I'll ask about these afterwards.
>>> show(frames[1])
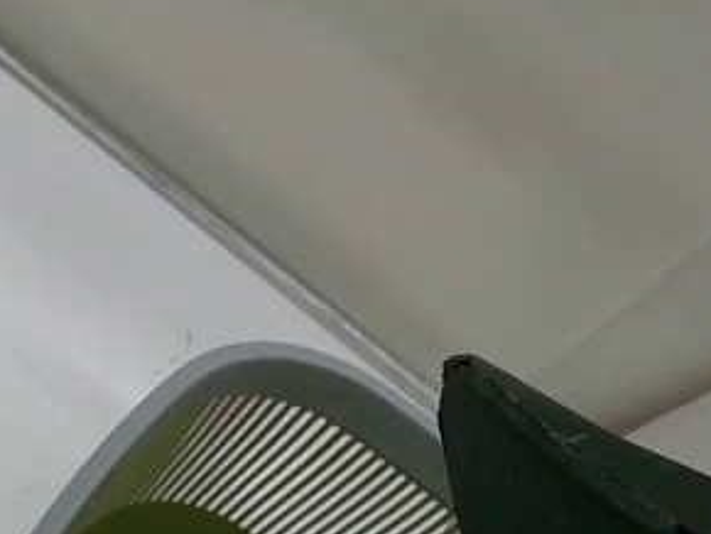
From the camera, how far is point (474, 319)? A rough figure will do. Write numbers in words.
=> nine hundred millimetres
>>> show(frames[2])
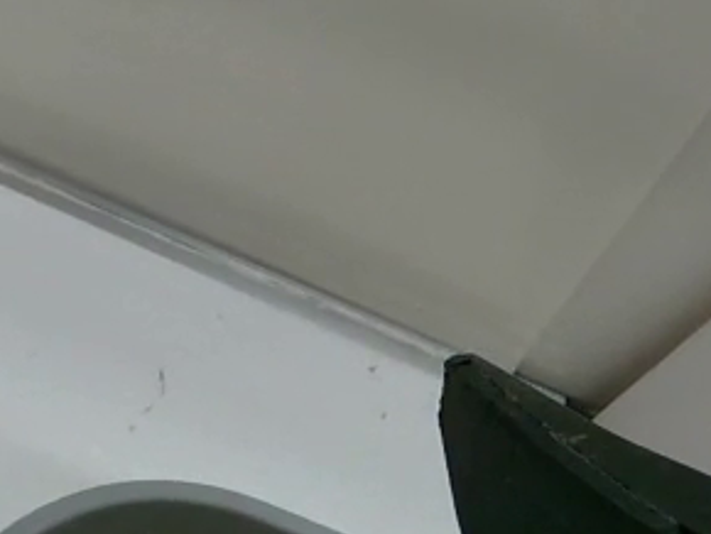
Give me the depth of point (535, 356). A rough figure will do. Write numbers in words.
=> eight hundred fifty-nine millimetres
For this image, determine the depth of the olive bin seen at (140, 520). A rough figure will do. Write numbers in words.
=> two hundred ninety-nine millimetres
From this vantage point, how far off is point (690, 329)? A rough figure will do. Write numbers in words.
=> eight hundred ten millimetres
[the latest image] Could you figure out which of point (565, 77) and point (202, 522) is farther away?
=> point (565, 77)
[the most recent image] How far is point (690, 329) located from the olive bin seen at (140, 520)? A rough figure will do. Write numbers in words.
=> six hundred seven millimetres
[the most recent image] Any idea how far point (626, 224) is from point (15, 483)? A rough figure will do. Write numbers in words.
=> four hundred seventy-eight millimetres
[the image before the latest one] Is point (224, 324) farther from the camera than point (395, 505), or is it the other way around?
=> point (224, 324)
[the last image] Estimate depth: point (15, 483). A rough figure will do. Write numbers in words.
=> six hundred six millimetres
